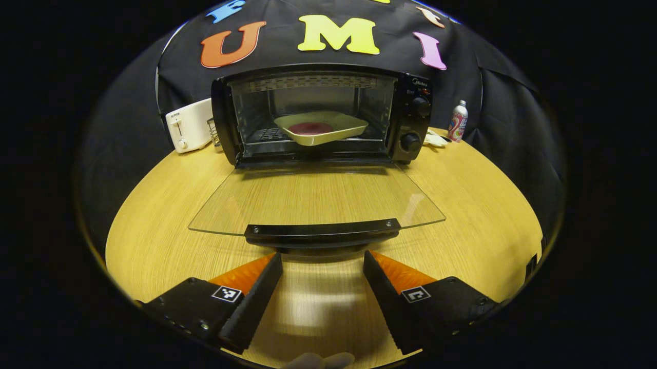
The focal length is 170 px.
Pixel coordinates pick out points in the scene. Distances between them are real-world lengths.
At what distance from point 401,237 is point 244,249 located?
173 millimetres

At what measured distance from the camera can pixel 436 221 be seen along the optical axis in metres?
0.178

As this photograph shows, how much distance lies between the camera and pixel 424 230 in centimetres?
16.9

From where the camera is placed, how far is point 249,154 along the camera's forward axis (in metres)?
0.246

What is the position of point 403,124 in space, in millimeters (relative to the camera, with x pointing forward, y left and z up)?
(207, -112, 108)

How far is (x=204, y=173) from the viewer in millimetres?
259

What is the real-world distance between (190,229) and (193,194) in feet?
0.285

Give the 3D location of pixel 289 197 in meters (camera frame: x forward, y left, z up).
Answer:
(0.215, 0.050, -0.013)

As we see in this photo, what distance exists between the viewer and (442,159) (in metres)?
0.307

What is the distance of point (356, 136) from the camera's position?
25.1 cm

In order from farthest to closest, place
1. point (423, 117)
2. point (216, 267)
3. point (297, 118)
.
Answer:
point (297, 118), point (423, 117), point (216, 267)

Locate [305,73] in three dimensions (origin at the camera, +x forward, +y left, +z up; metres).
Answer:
(0.161, 0.029, 0.172)

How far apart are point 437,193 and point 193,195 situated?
15.84 inches

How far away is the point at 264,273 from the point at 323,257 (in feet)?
0.225

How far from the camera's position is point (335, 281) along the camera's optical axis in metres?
0.131

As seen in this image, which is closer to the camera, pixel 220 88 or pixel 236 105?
pixel 220 88

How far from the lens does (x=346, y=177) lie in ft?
0.822

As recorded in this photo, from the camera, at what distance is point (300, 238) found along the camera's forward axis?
0.125 meters

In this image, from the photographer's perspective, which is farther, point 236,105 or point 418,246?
point 236,105

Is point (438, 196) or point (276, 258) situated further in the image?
point (438, 196)

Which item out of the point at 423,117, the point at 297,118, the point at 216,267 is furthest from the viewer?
the point at 297,118

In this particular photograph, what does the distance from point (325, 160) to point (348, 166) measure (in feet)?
0.158

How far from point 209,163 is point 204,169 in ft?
0.086
